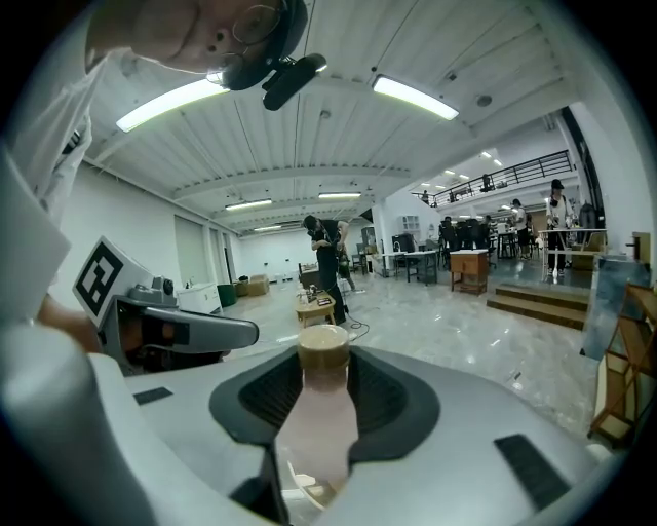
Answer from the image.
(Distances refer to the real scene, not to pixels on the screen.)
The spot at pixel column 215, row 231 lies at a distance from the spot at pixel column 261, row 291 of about 2.63 m.
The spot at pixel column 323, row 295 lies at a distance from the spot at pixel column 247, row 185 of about 2.94 m.
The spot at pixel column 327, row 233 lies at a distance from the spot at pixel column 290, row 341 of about 1.47 m.
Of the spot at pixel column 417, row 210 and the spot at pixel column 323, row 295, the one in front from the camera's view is the spot at pixel column 323, row 295.
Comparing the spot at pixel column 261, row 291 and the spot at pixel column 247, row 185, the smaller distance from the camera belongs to the spot at pixel column 247, row 185.
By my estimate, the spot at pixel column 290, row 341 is 1.83 m from the camera.
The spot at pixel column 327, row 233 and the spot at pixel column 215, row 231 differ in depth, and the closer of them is the spot at pixel column 327, row 233.
